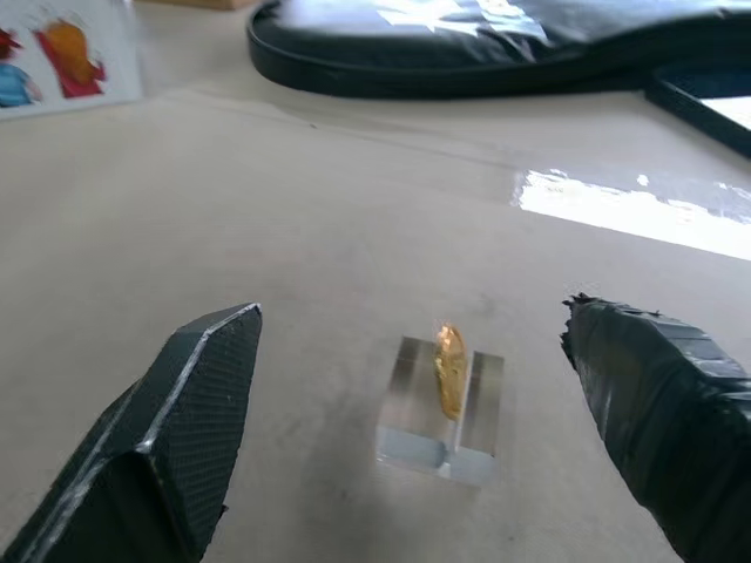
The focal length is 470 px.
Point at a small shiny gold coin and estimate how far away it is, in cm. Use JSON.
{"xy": [450, 345], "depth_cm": 12.7}
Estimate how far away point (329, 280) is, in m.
0.176
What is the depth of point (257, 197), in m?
0.217
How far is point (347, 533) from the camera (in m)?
0.111
